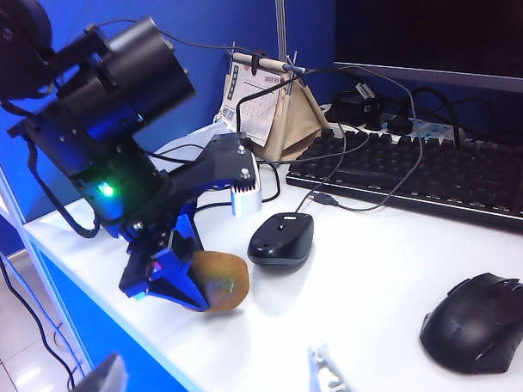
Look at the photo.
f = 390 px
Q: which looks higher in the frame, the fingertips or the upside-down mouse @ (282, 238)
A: The upside-down mouse @ (282, 238) is higher in the frame.
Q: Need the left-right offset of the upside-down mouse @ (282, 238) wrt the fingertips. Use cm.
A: The side-to-side move that centers the gripper on the upside-down mouse @ (282, 238) is 3.4 centimeters right.
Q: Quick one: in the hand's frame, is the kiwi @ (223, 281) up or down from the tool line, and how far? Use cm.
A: For the arm to point straight at the kiwi @ (223, 281), its up/down shift in the gripper frame is 15.1 centimeters down.
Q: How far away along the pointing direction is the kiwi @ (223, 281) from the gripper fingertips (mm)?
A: The axial distance from the jaws to the kiwi @ (223, 281) is 190 millimeters.
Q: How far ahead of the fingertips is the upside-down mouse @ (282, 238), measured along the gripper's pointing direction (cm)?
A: The approach depth from the fingertips to the upside-down mouse @ (282, 238) is about 26.3 centimeters.
